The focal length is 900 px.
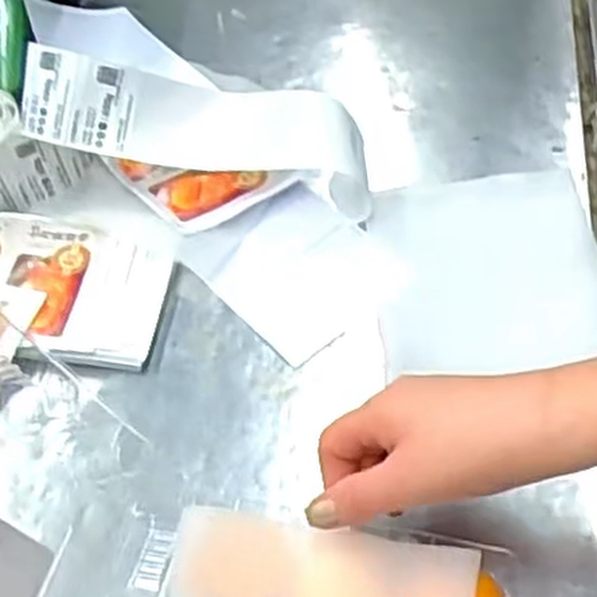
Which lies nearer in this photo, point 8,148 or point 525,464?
point 525,464

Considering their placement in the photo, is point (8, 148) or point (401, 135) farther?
point (401, 135)

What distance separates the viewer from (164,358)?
0.587 m

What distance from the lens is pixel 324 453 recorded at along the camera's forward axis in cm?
44.9

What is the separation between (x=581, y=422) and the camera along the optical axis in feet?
1.222

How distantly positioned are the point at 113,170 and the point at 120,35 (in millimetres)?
158

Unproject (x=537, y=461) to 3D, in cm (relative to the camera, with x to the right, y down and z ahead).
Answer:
(10.3, 7.1, 38.0)

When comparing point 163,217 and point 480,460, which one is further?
point 163,217

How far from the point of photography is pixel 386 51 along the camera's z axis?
0.752 metres

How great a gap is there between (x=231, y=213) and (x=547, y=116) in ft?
0.848

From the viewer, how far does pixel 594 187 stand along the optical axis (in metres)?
0.634

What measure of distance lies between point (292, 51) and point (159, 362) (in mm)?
315

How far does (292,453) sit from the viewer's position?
531 millimetres

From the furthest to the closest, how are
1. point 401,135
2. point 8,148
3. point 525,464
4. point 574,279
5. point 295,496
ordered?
1. point 401,135
2. point 8,148
3. point 574,279
4. point 295,496
5. point 525,464

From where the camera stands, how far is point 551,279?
57.4cm

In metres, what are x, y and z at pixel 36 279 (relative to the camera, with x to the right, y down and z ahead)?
(-0.175, -0.013, 0.613)

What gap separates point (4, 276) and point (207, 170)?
0.507ft

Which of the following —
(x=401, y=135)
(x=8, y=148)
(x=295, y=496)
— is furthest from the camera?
(x=401, y=135)

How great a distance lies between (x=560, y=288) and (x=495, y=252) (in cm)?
5.7

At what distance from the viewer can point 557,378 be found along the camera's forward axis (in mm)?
401

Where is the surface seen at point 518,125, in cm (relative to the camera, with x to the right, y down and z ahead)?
(17.0, -13.3, 69.2)

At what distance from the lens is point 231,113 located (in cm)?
63.0

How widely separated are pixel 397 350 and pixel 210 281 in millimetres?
138
